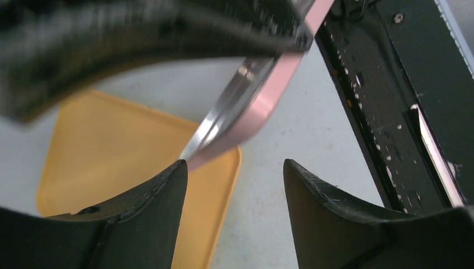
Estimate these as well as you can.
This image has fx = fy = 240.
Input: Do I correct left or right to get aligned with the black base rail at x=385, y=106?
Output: Right
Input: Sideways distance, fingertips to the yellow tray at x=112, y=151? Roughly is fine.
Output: 0.19 m to the left
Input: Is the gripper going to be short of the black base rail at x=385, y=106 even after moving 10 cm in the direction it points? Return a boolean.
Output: True
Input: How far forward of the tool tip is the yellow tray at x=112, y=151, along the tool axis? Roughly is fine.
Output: 0.13 m
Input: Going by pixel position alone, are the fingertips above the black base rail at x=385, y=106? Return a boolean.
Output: False
